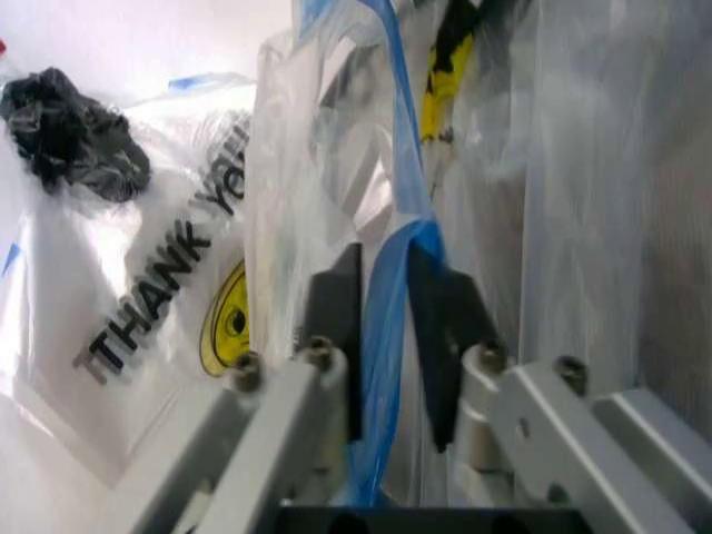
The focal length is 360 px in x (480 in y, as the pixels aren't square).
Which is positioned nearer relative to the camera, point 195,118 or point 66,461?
point 66,461

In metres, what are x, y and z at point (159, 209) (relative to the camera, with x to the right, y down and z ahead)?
(-0.196, -0.044, 0.364)

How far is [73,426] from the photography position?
0.943 ft

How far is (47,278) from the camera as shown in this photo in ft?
0.992

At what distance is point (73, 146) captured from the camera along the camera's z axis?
0.333m

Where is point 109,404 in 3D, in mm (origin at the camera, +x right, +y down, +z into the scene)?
(-214, 90, 313)

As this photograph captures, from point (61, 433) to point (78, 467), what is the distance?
0.228ft

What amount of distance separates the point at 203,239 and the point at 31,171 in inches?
6.26

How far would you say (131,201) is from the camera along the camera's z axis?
0.350 metres

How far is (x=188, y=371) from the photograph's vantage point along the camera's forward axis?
1.173 feet

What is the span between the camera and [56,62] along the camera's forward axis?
1.217ft

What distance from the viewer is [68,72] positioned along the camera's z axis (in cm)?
37.5

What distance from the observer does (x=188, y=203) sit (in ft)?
1.246

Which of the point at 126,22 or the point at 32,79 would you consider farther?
the point at 126,22

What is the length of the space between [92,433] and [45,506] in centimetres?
7.6

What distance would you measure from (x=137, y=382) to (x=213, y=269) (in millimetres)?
106

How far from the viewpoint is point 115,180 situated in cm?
34.3

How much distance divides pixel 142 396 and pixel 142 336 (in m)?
0.042

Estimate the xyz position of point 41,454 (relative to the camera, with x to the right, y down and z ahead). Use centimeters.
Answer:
(-27.6, 12.4, 31.7)

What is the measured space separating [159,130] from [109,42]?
10.6 cm
